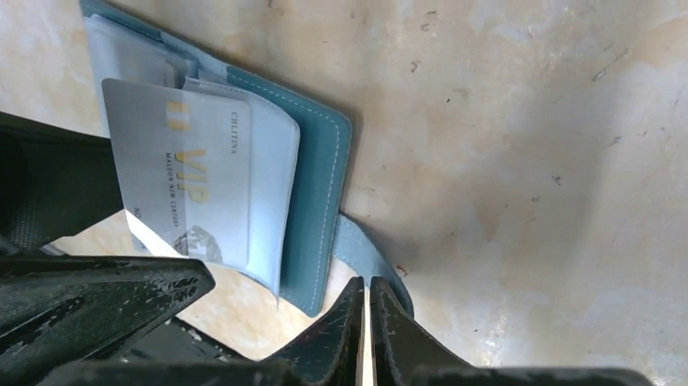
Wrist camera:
Determine the physical width of the white credit card @ (181, 131). Round it. -> 0.06 m.
Depth estimate for the white credit card @ (181, 131), please. Round it. -> 0.16 m.
